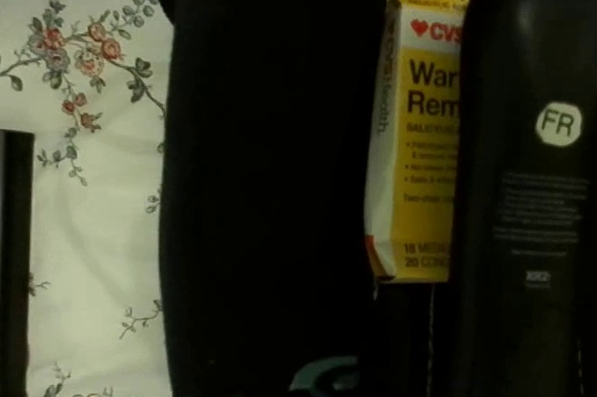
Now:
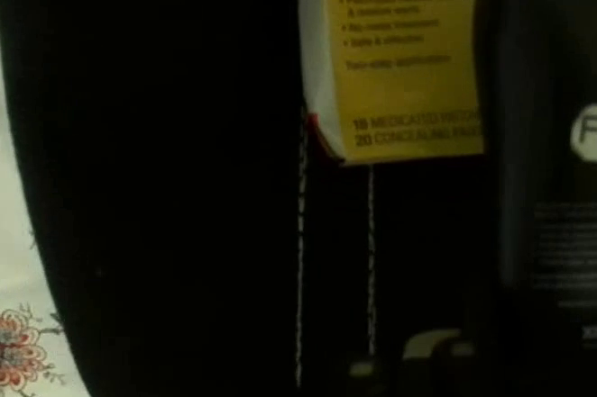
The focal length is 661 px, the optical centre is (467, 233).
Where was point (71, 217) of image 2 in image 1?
[195, 309]
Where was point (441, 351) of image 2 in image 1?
on the gripper
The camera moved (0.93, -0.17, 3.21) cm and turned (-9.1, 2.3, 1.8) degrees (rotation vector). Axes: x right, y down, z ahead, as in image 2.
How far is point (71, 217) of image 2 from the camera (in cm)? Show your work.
Same point in image 1: (195, 309)
Lens distortion: small
With the camera's turn undone = (195, 309) rotated by (9.1, -2.3, -1.8) degrees = (166, 213)
Disparity in x = 166 - 71 = 95 px
Pixels from centre = 166 - 467 = -301 px
Depth = (focal length * move right - pixels from centre * move ahead) / disparity = (661 * 0.93 - (-301) * 3.21) / 95 = (614.73 - (-966.21)) / 95 = 1580.94 / 95 = 16.6 cm
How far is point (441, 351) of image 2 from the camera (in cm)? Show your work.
Same point in image 1: it moves with the camera, so can't triangulate
Depth ≈ 12.4 cm
